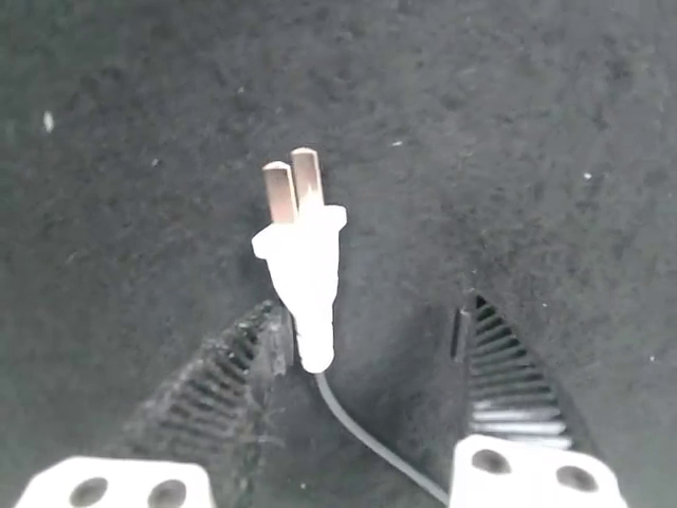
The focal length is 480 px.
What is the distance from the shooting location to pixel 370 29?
4.30 inches

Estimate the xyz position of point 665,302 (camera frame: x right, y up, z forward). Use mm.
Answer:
(99, -17, 143)

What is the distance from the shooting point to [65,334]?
11.6cm

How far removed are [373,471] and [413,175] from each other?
0.087m

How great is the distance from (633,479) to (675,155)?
4.23 inches

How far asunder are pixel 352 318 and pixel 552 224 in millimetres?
60

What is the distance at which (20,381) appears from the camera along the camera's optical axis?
0.384ft

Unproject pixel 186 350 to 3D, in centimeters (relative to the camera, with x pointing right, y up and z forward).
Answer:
(-3.7, -2.7, 12.2)

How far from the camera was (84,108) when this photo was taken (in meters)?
0.104

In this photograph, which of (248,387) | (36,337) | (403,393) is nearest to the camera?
(248,387)

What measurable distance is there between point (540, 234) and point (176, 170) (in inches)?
3.75

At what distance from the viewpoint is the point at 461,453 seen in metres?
0.077

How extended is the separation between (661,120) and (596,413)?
0.290ft

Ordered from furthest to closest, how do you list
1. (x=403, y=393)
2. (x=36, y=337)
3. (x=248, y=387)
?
(x=403, y=393) → (x=36, y=337) → (x=248, y=387)

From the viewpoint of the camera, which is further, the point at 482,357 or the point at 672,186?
the point at 672,186

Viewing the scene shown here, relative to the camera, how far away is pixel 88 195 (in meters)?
0.109

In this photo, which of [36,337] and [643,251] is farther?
[643,251]

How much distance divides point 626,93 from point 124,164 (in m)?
0.125

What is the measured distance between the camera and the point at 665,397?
15.3 centimetres

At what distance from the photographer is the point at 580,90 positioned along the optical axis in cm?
12.1

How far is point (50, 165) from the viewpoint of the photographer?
10.6cm

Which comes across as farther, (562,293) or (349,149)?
(562,293)

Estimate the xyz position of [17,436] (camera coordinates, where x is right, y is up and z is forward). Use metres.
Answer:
(-0.079, -0.048, 0.121)
